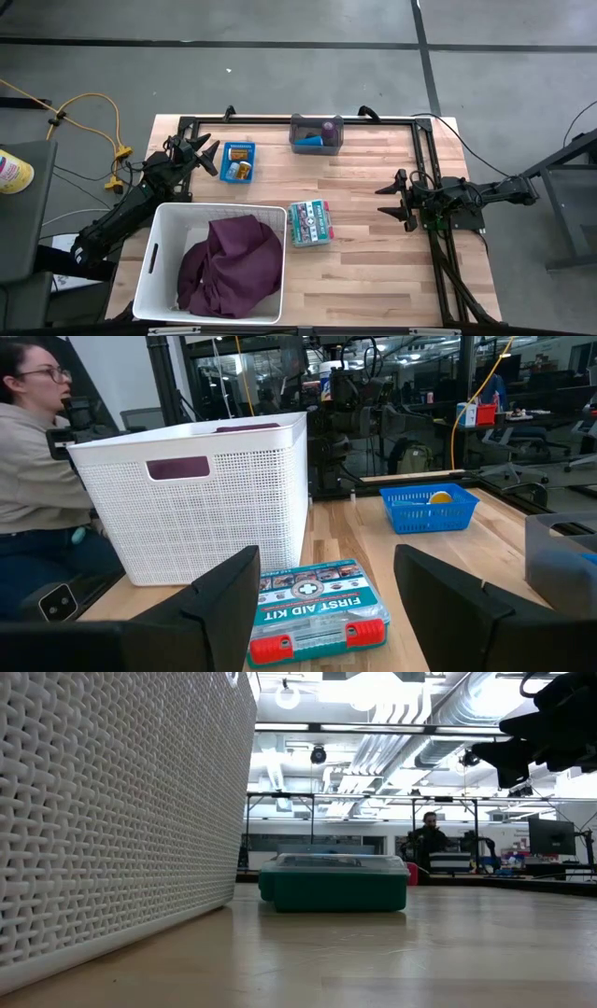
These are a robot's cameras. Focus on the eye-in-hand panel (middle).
Prompt: How far are the gripper fingertips from the white basket at pixel <206, 484> (mm)? Just the number.
Response: 311

